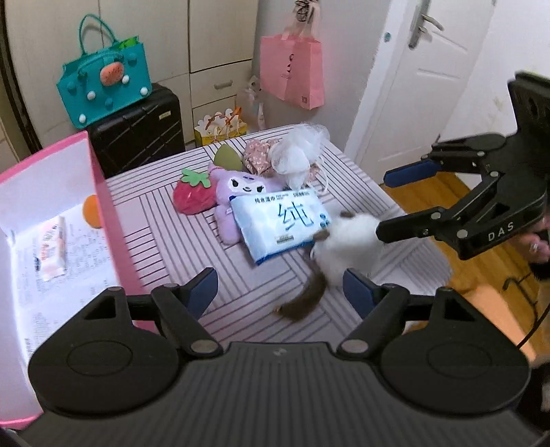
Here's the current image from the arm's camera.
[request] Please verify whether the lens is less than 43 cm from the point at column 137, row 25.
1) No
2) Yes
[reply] 1
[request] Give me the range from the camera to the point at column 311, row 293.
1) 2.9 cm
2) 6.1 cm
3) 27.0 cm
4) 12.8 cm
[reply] 3
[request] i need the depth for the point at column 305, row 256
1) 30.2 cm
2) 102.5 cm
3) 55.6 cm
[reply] 1
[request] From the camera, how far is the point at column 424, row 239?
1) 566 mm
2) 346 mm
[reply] 2
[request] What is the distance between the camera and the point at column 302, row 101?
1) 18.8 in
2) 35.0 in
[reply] 2
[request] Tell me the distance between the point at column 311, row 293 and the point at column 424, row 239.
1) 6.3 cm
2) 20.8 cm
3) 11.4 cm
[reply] 2
